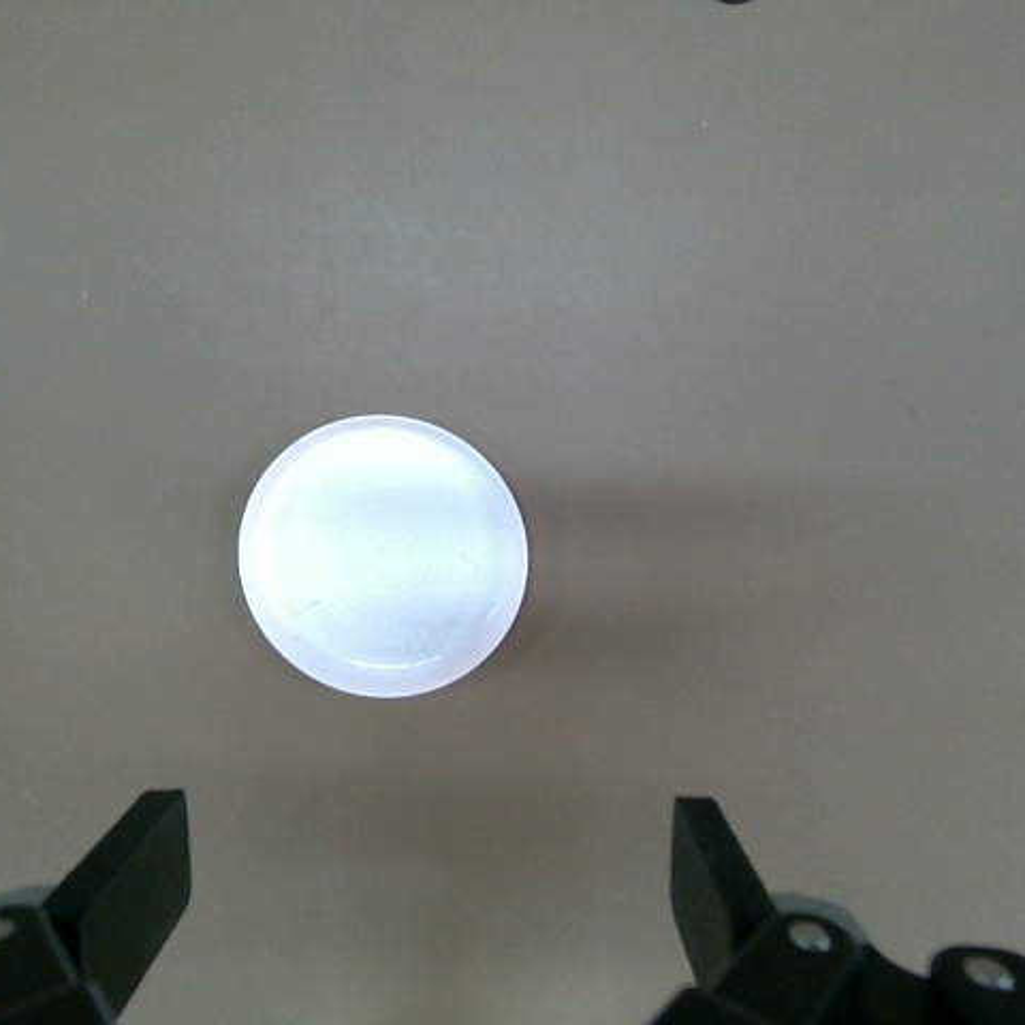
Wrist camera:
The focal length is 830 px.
- Can I get the width of the small round white plate?
- 18.5 cm.
- Say the depth of the small round white plate.
- 54.5 cm.
